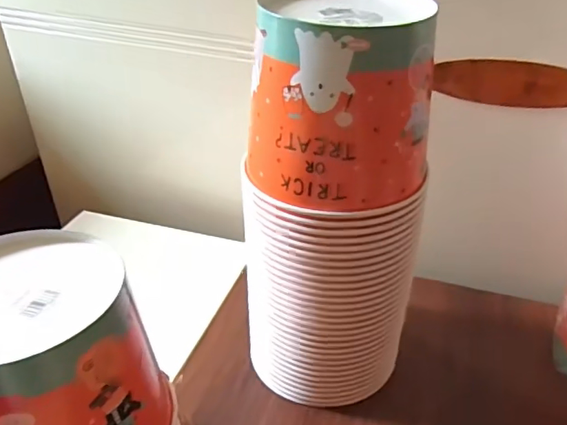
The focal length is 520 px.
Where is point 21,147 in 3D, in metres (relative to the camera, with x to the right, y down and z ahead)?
(-0.569, -0.138, 1.185)

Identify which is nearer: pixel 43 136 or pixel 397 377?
pixel 397 377

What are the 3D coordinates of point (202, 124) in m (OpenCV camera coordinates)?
(-0.149, -0.163, 1.004)

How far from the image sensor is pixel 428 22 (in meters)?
0.379

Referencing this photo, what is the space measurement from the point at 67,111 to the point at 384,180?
708 mm

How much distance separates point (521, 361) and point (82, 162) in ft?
2.591

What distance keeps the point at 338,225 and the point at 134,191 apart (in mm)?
699

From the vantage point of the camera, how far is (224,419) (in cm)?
50.7

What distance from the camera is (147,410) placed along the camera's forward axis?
36.1cm

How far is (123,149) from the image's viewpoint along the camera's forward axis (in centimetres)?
99.1

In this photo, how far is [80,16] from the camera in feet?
2.870

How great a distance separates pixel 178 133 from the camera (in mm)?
1000

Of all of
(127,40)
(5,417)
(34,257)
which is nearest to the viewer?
(5,417)

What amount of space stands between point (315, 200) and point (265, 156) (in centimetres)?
5.3

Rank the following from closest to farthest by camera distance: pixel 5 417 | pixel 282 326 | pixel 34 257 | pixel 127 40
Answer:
1. pixel 5 417
2. pixel 34 257
3. pixel 282 326
4. pixel 127 40

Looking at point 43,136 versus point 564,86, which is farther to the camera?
point 43,136

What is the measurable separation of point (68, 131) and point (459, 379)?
2.489ft

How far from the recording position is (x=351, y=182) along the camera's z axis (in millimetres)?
391

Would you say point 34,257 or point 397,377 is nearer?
point 34,257

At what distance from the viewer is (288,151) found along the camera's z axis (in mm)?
393

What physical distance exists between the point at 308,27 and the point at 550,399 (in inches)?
17.75

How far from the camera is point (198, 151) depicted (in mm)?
1021

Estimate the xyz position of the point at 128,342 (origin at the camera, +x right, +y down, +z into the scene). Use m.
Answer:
(-0.099, 0.085, 0.339)
